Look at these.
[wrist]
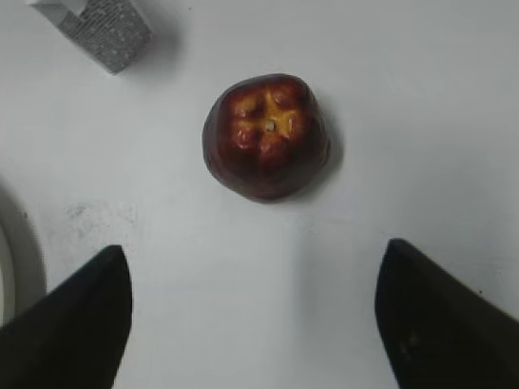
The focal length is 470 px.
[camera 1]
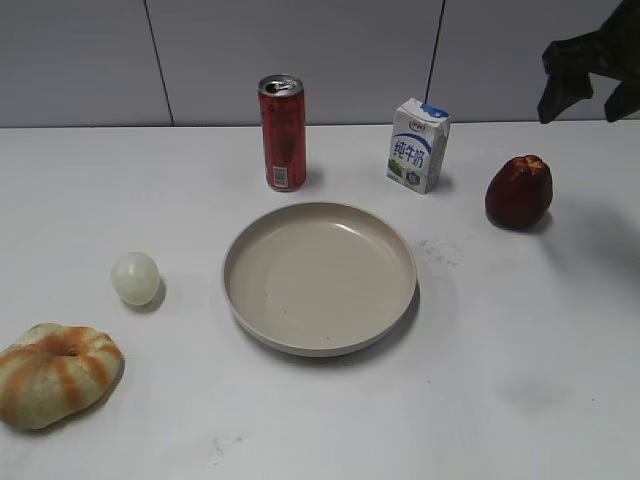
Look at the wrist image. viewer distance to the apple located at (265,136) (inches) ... 8
